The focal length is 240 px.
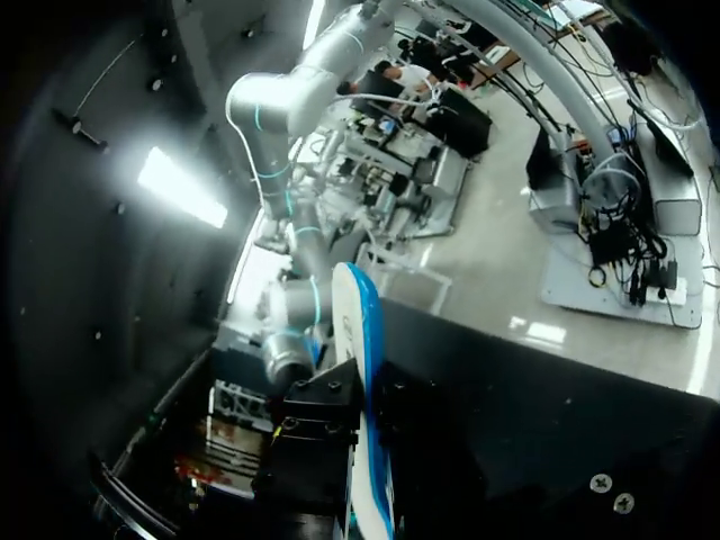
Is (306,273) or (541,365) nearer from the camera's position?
(541,365)

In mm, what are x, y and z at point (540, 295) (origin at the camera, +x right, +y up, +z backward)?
(808, -85, -897)

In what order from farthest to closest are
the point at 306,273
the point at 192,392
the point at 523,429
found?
the point at 192,392 → the point at 306,273 → the point at 523,429

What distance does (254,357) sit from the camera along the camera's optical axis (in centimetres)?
163.4

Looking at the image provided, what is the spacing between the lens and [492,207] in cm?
143.6

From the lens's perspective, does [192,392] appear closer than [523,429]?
No

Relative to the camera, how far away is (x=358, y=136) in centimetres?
181.5

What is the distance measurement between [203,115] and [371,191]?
2.709m

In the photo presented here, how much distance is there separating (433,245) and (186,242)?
3942mm

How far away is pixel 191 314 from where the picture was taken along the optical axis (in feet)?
13.784

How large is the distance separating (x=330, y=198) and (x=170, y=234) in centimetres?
302.6

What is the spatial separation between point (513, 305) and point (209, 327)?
5.926m

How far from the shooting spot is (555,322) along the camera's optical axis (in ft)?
2.530

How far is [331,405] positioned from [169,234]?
3.979 meters

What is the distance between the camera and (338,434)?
65 mm

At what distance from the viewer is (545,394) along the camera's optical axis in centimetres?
19.8

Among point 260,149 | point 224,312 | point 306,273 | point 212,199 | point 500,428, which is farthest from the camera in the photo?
point 224,312

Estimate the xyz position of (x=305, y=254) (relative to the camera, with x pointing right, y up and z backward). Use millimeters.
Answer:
(-144, 51, -538)

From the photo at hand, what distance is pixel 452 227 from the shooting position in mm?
1788

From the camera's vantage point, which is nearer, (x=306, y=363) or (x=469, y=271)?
(x=306, y=363)

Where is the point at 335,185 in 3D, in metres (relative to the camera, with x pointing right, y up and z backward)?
(-0.516, 1.494, -3.646)

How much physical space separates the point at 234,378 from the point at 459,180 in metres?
2.479

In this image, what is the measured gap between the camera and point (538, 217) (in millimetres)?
769
